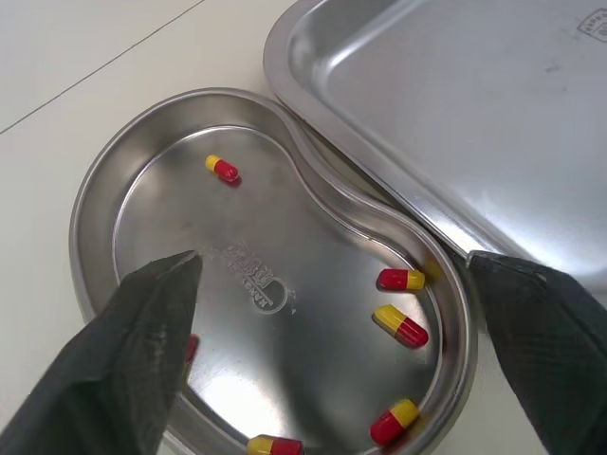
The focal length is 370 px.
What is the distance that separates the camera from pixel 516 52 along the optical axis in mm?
191

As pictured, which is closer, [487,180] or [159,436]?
[159,436]

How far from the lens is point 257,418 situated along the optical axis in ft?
0.453

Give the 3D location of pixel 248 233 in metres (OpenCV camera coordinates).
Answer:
(-0.027, 0.003, 0.170)

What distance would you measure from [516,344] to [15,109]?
11.26 inches

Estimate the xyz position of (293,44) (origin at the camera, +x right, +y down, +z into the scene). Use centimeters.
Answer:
(-0.7, -9.4, 18.8)

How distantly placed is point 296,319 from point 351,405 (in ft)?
0.125

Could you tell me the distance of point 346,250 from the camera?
0.522 ft

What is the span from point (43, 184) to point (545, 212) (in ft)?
0.792

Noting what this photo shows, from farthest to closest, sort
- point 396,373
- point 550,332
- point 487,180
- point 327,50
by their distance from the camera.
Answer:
point 327,50 > point 487,180 > point 396,373 > point 550,332

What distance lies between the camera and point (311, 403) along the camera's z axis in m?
0.139

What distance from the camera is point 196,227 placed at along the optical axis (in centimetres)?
17.2

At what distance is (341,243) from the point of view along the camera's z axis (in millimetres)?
161

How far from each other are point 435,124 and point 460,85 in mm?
28

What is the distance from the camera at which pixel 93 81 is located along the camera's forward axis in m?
0.225

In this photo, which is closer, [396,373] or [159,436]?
[159,436]

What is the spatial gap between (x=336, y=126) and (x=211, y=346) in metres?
0.107

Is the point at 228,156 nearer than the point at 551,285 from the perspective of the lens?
No

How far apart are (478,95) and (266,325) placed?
150mm

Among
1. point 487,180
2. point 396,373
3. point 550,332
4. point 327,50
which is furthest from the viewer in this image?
point 327,50

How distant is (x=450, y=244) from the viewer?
133 mm

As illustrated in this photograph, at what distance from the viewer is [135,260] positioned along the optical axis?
0.543 ft

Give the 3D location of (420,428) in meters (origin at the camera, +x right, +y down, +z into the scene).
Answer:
(0.039, 0.068, 0.126)
